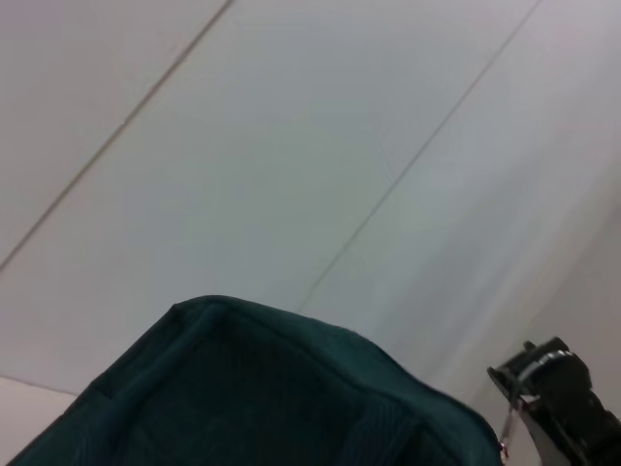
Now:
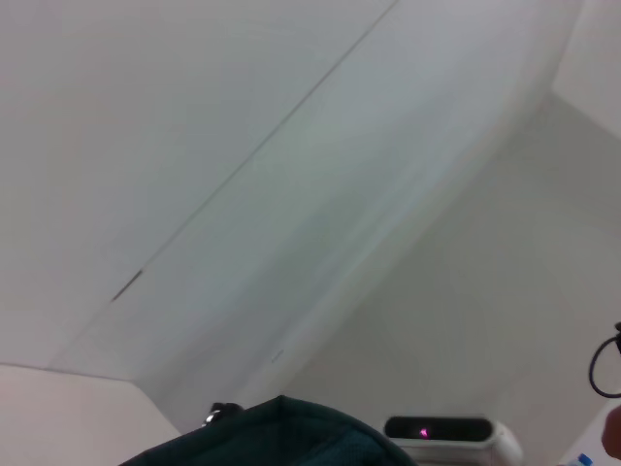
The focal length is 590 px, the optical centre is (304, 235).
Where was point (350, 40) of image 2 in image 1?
[439, 116]
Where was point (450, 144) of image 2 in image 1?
[559, 201]
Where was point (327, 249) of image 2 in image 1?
[447, 313]
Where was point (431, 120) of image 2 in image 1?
[533, 180]
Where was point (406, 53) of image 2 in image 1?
[494, 121]
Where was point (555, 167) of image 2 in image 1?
out of view
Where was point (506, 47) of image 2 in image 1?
[598, 103]
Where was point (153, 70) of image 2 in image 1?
[279, 159]
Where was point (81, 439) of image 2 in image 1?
out of view
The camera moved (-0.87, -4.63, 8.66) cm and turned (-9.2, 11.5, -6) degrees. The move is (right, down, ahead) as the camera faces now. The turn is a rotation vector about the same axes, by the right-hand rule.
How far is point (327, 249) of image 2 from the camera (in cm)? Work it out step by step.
In image 1: (447, 313)
Lens distortion: small
Without the rotation = (447, 313) rotated by (9.2, -11.5, 6) degrees = (321, 225)
Disparity in y = 225 - 249 = -24 px
Pixels from centre = 225 - 235 = -10 px
Depth = (focal length * move down - pixels from centre * move ahead) / disparity = (590 * (-4.63) - (-10) * 8.66) / (-24) = (-2731.7 - (-86.6)) / (-24) = -2645.1 / (-24) = 110.2 cm
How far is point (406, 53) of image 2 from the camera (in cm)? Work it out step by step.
In image 1: (494, 121)
Lens distortion: small
Without the rotation = (494, 121) rotated by (9.2, -11.5, 6) degrees = (390, 41)
Disparity in x = 390 - 406 = -16 px
Pixels from centre = 390 - 304 = 86 px
Depth = (focal length * move right - pixels from centre * move ahead) / disparity = (590 * (-0.87) - 86 * 8.66) / (-16) = (-513.3 - 744.76) / (-16) = -1258.06 / (-16) = 78.6 cm
